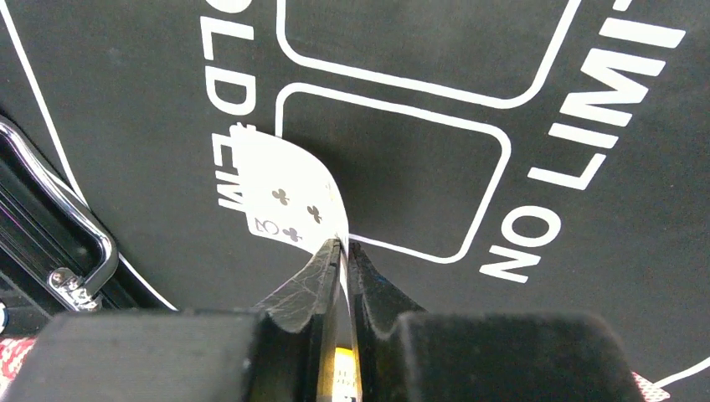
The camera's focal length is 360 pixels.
Query: Gripper pointing at the playing card with under 0.43 in of offset from its axis? (yes/no)
Result: No.
Query: How far are the tips of the gripper jaws from the chrome handle, in inches? Tell me briefly.
Result: Looks like 7 in.
Query: distance gripper fingertips→the dark case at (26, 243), in inches? Tell me briefly.
Result: Roughly 7 in.
Query: How much more forward travel do the fingers need to be level with the playing card, in inches? Tell me briefly.
Result: 1 in in the pointing direction.
